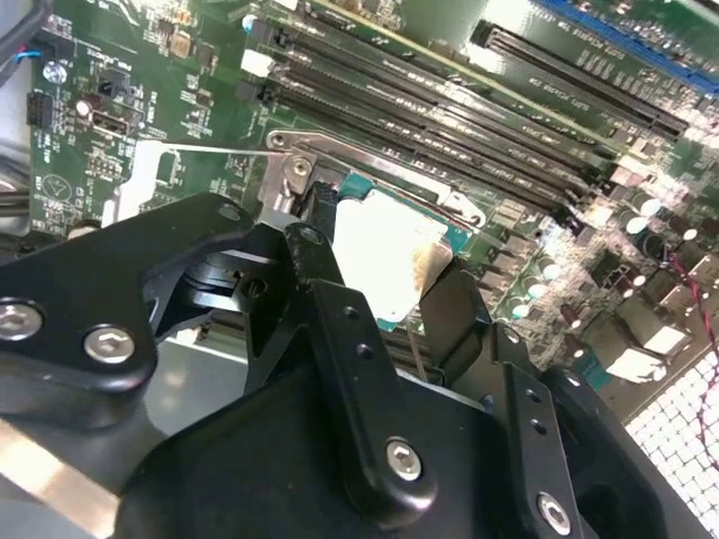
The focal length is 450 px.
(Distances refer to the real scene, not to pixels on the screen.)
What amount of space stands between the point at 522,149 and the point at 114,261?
0.16 metres

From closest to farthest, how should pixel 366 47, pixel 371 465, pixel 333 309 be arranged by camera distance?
pixel 371 465 < pixel 333 309 < pixel 366 47

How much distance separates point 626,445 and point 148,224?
0.361 ft

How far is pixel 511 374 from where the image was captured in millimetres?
97

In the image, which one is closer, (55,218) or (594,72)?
(594,72)

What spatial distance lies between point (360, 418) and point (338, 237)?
82 mm

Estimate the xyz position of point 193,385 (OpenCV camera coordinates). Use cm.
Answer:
(-8.1, 5.8, 21.9)

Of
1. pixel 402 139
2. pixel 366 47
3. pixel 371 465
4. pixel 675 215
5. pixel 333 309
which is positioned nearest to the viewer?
pixel 371 465

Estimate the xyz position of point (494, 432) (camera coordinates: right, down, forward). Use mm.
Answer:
(27, 32, 86)

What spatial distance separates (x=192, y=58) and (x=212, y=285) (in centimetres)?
11.0

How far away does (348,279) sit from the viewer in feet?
0.49

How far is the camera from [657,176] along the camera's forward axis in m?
0.19

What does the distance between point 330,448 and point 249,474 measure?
1.3 centimetres

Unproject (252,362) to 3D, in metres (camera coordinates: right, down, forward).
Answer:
(-0.024, 0.022, 0.104)

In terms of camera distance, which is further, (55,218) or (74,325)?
(55,218)

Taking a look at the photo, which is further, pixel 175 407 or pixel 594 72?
pixel 175 407

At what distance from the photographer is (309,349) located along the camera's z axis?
0.09 meters

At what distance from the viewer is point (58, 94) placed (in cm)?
17.5

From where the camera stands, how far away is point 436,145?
0.18 metres

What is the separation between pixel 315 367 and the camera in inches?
3.11

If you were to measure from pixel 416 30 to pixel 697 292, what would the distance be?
0.17m

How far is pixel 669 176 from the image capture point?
19.3 centimetres

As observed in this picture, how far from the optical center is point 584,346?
0.24 metres
